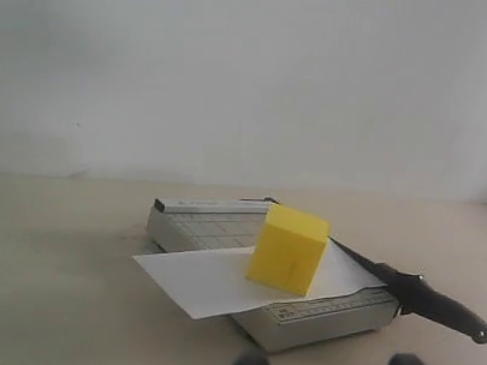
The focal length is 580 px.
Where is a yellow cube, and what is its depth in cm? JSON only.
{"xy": [294, 239], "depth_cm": 53.1}
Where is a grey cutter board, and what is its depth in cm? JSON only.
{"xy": [182, 226], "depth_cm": 60.0}
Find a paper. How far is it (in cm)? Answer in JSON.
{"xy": [206, 281], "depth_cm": 51.7}
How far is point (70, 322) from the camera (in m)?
0.464
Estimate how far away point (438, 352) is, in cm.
62.9
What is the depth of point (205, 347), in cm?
49.3
